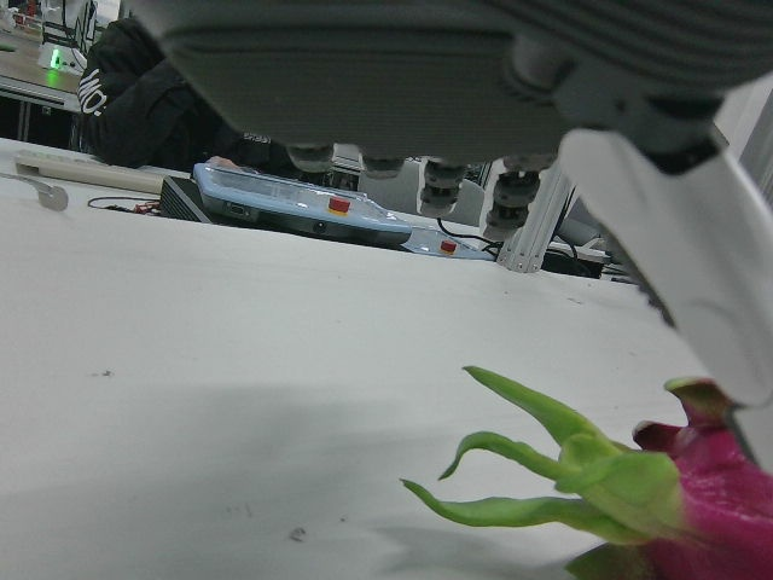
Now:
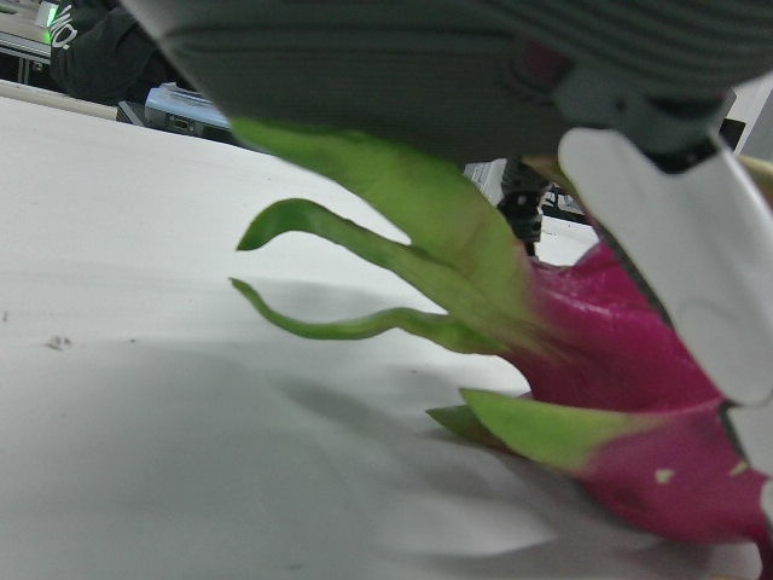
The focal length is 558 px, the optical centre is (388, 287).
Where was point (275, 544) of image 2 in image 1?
out of view
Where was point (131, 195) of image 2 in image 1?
[253, 329]
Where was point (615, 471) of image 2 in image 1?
out of view
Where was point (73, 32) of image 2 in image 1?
[102, 97]
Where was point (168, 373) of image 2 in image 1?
[383, 554]
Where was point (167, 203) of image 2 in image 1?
[283, 334]
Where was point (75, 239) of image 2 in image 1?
[244, 401]
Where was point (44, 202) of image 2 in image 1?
[199, 356]
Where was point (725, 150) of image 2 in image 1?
on the gripper
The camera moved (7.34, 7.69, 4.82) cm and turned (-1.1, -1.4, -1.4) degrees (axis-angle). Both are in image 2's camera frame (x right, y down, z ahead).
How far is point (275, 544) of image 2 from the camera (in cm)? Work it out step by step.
Same point in image 1: out of view, so can't triangulate
Estimated depth ≈ 13.3 cm
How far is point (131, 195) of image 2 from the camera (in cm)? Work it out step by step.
Same point in image 1: (253, 329)
Lens distortion: small
With the camera's turn undone = (253, 329) rotated by (1.1, 1.4, 1.4) degrees = (267, 315)
Shift in x = 267 - 131 = 136 px
Pixels from centre = 267 - 388 = -121 px
Depth = (focal length · move right - pixels from centre · move ahead) / shift = (558 · 7.34 - (-121) · 4.82) / 136 = (4095.72 - (-583.22)) / 136 = 4678.94 / 136 = 34.4 cm
